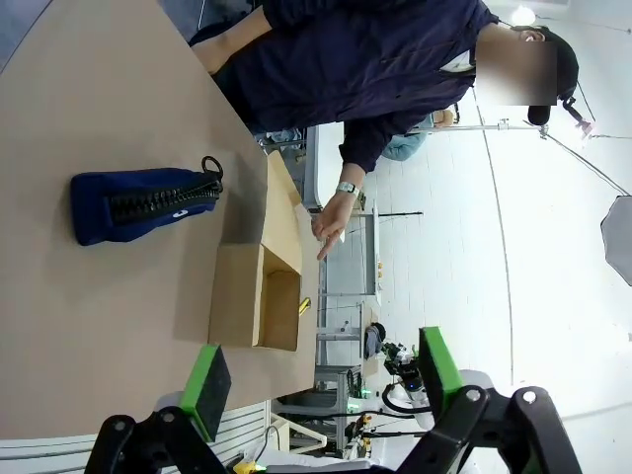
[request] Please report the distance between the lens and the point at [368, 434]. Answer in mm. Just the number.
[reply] 2791
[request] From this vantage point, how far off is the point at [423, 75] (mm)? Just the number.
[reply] 728
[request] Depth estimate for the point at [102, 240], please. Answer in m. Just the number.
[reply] 0.333
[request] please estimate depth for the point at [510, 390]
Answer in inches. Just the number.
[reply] 139.8
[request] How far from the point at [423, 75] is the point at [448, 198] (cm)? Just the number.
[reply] 408.0
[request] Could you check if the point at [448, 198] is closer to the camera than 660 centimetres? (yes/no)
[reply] yes
